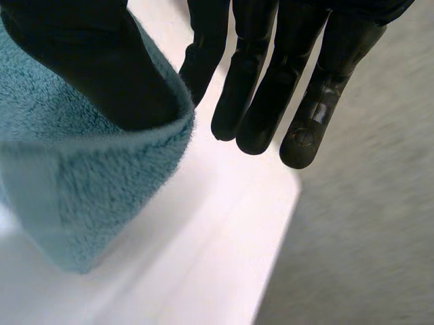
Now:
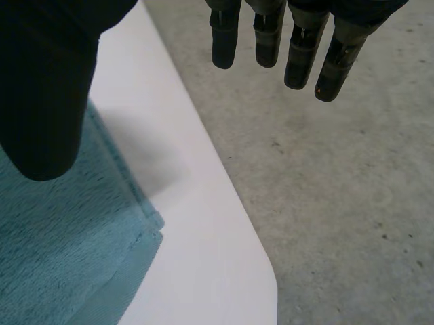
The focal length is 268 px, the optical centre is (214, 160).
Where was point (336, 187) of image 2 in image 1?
[334, 113]
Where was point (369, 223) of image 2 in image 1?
[363, 136]
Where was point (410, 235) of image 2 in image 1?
[397, 141]
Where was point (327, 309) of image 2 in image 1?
[340, 201]
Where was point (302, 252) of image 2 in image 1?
[317, 163]
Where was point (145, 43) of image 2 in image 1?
[181, 38]
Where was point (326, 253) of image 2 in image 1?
[334, 162]
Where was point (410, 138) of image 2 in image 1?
[388, 66]
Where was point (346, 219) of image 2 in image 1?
[346, 136]
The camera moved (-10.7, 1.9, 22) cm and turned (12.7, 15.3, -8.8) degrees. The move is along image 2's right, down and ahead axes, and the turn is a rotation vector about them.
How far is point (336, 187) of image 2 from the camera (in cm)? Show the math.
Match in image 1: (334, 113)
Lens distortion: small
Without the rotation = (334, 113) rotated by (-12.7, -15.3, 8.8) degrees = (256, 186)
Shift in x = 256 - 336 = -80 px
Pixels from centre = 256 - 214 = 42 px
Depth = (focal length * move right - pixels from centre * move ahead) / shift = (268 * (-10.7) - 42 * 22) / (-80) = (-2867.6 - 924) / (-80) = -3791.6 / (-80) = 47.4 cm
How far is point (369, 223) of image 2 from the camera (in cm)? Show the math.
Match in image 1: (363, 136)
Lens distortion: small
Without the rotation = (363, 136) rotated by (-12.7, -15.3, 8.8) degrees = (278, 211)
Shift in x = 278 - 369 = -91 px
Pixels from centre = 278 - 214 = 64 px
Depth = (focal length * move right - pixels from centre * move ahead) / shift = (268 * (-10.7) - 64 * 22) / (-91) = (-2867.6 - 1408) / (-91) = -4275.6 / (-91) = 47.0 cm
